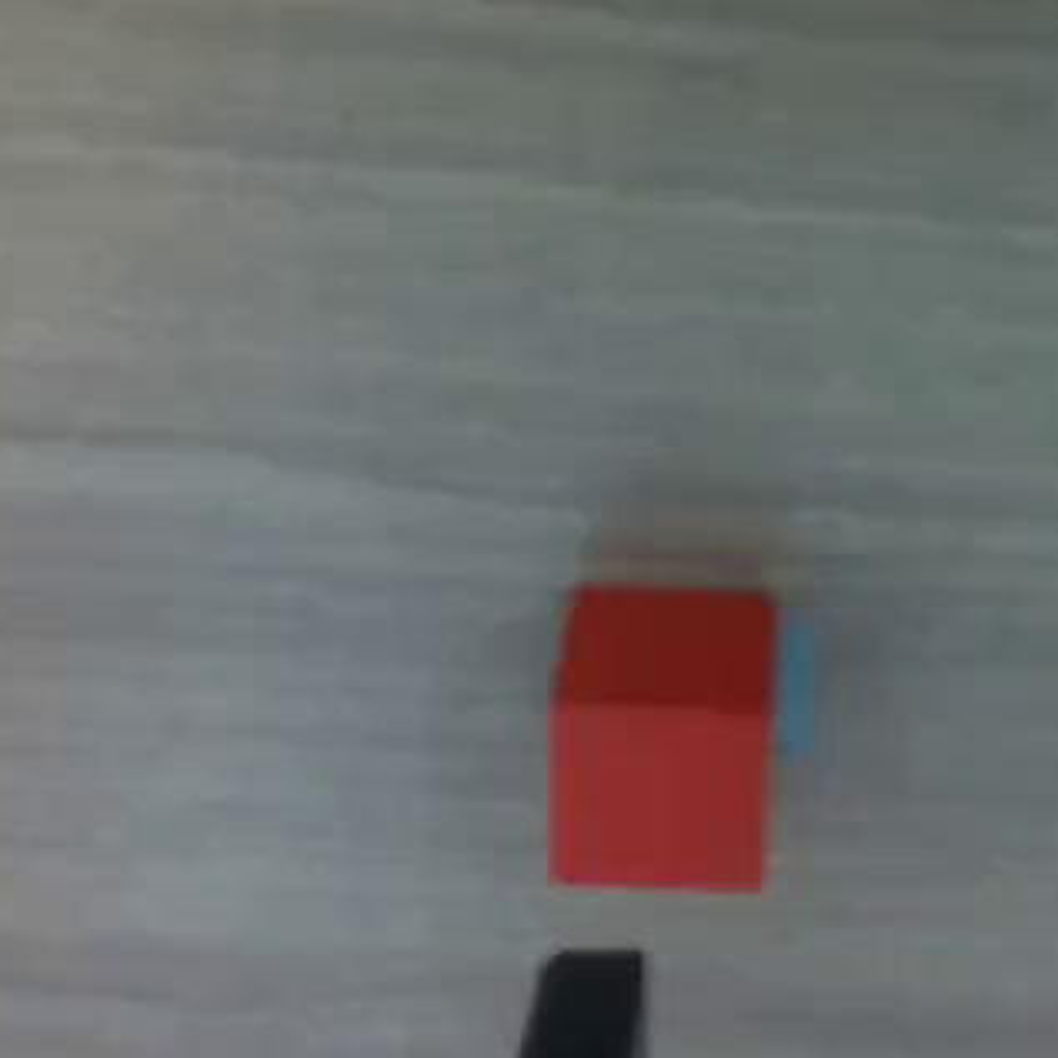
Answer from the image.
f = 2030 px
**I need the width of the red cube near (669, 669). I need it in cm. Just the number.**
2.4

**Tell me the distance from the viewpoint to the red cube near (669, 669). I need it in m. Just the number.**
0.235

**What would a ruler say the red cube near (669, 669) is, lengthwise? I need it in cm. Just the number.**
3.5

